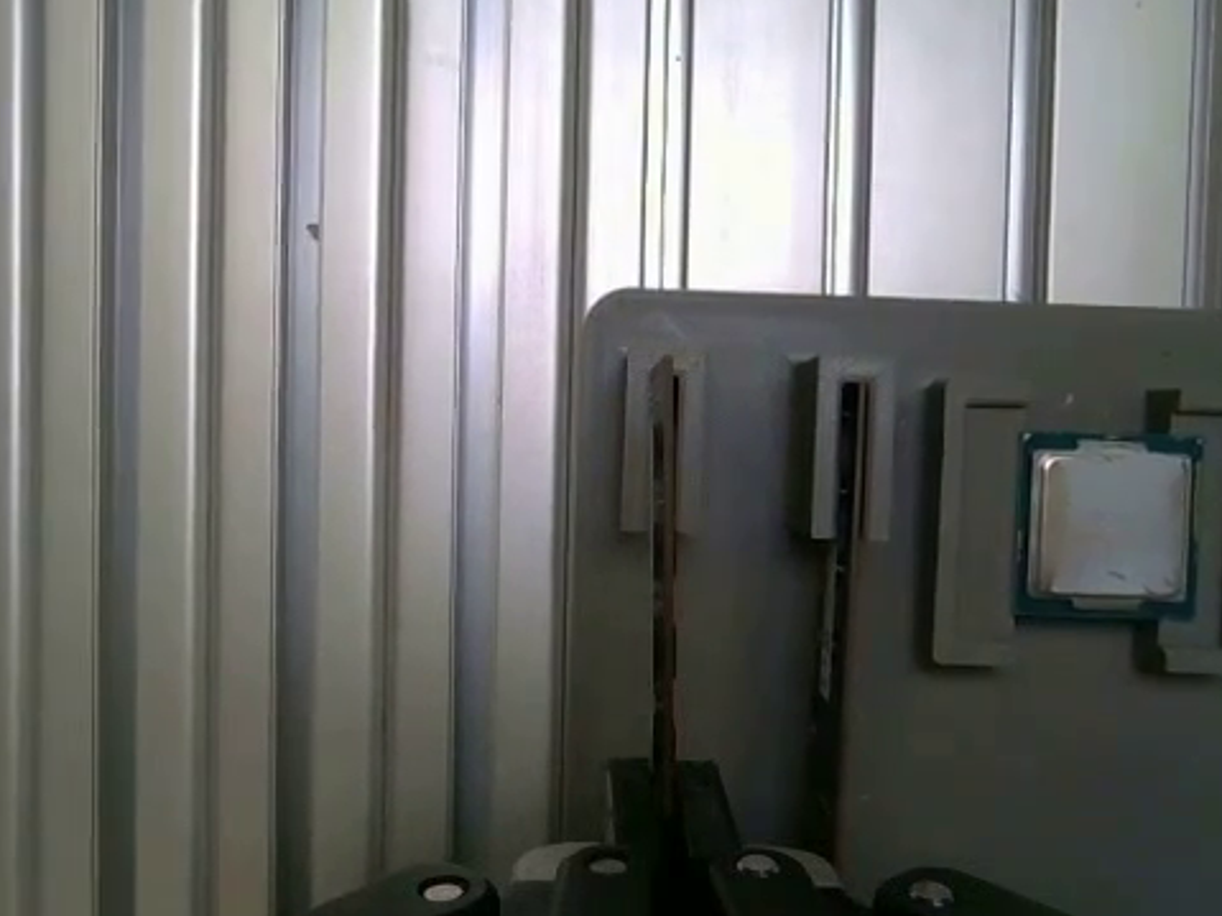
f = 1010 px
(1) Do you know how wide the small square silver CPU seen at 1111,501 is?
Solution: 1.3 inches, roughly.
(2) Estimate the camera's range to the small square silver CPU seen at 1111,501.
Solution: The small square silver CPU seen at 1111,501 sits about 7.9 inches away.
